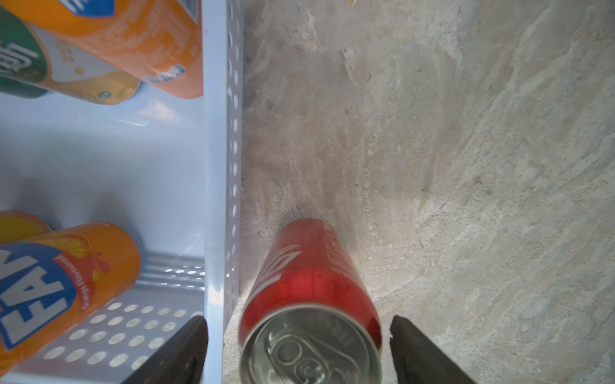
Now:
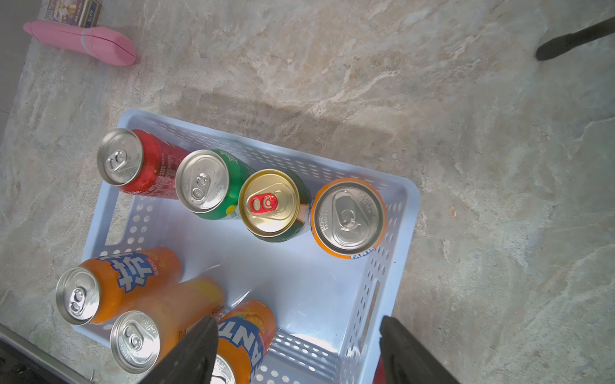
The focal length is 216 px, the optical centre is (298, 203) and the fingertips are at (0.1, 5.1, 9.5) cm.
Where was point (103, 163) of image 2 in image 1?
out of view
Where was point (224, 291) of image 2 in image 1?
[49, 224]
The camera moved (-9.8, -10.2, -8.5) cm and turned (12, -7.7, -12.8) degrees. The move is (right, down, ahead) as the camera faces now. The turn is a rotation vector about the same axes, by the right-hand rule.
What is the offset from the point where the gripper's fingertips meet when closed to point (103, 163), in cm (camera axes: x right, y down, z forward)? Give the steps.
In image 1: out of view, so can't triangulate
Estimated depth ≈ 22.4 cm
Right of the camera ≈ -20.1 cm
Down from the camera ≈ -4.0 cm
From the fingertips = (right, down, depth) - fingertips = (-20.1, -4.0, 22.4) - (0.1, 5.1, 9.5) = (-20.2, -9.1, 12.9) cm
Would the fingertips close on that exact spot? no
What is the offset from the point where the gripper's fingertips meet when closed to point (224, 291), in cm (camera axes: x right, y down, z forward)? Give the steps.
In image 1: (49, 224)
Lens distortion: small
Without the rotation = (49, 224) rotated by (-12, 7.7, 12.8) degrees = (101, 218)
Parallax in x = 101 - 224 = -123 px
Pixels from centre = 101 - 298 = -197 px
Depth = (focal length · move right - pixels from centre · move ahead) / parallax = (216 · (-9.8) - (-197) · (-8.5)) / (-123) = (-2116.8 - 1674.5) / (-123) = -3791.3 / (-123) = 30.8 cm
Right of the camera ≈ -10.5 cm
Down from the camera ≈ 11.7 cm
From the fingertips = (right, down, depth) - fingertips = (-10.5, 11.7, 30.8) - (0.1, 5.1, 9.5) = (-10.6, 6.6, 21.3) cm
Would the fingertips close on that exact spot? no
